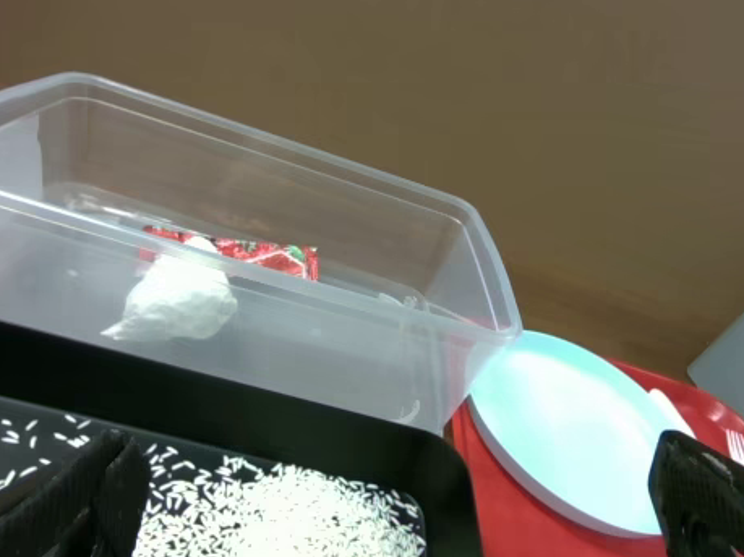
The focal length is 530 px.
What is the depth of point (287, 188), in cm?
41.0
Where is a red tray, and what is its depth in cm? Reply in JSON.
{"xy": [525, 535], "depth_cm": 30.0}
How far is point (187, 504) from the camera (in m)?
0.24
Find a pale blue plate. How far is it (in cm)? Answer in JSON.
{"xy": [569, 421], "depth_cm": 39.5}
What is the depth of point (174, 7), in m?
0.51
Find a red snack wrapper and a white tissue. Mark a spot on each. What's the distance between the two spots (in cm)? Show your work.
Red snack wrapper: at (292, 259), depth ≈ 41.9 cm
White tissue: at (180, 303), depth ≈ 25.7 cm
Offset across the image ≈ 3.3 cm
Depth offset = 41.9 - 25.7 = 16.2 cm
Distance = √(offset across the image² + depth offset²) = √(3.3² + 16.2²) = 16.5 cm
